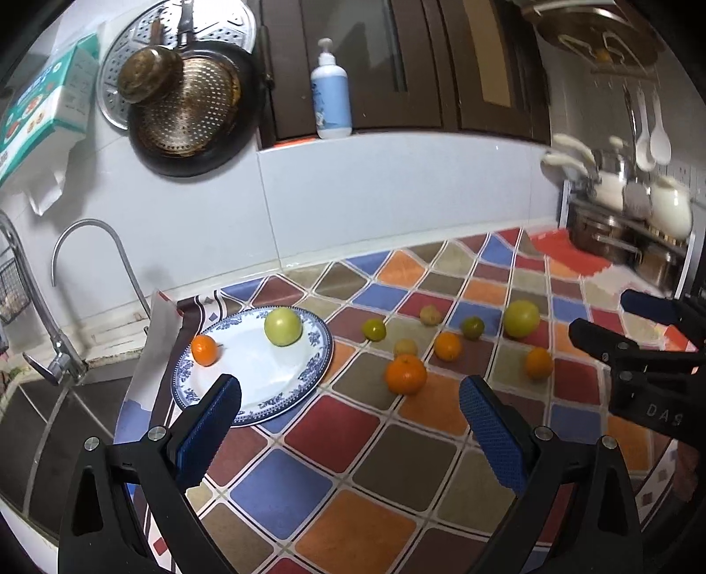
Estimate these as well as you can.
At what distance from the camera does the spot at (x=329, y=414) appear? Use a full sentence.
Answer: The distance between the camera and the spot at (x=329, y=414) comes out to 24.6 cm.
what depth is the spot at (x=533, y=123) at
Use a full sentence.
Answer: From the viewpoint of this photo, the spot at (x=533, y=123) is 48.1 cm away.
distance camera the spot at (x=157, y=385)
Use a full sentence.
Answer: The picture puts the spot at (x=157, y=385) at a depth of 29.2 cm.
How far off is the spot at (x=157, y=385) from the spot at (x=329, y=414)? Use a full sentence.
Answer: The distance from the spot at (x=329, y=414) to the spot at (x=157, y=385) is 25.1 cm.
